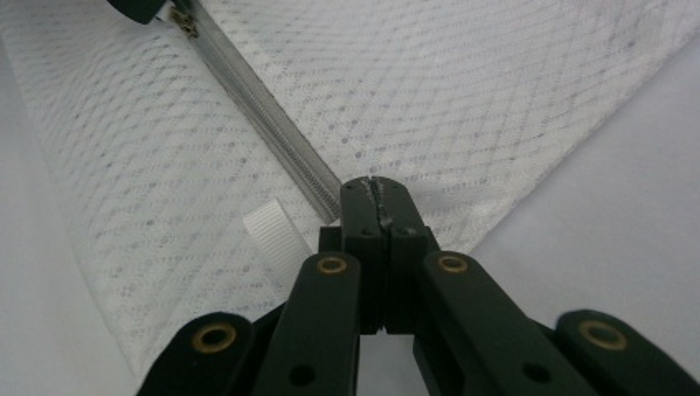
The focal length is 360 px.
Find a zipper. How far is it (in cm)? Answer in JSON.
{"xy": [273, 124], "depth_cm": 12.5}
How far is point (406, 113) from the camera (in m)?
0.131
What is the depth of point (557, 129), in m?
0.118
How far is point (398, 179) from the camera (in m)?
0.113
